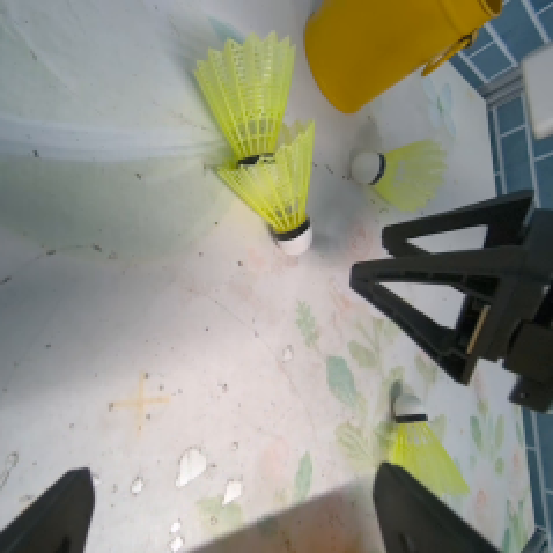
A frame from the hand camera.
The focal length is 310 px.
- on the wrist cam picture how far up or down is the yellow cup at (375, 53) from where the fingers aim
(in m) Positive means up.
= 0.138
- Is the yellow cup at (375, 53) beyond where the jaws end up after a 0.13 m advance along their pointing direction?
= yes
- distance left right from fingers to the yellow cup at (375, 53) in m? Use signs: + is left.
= -0.115
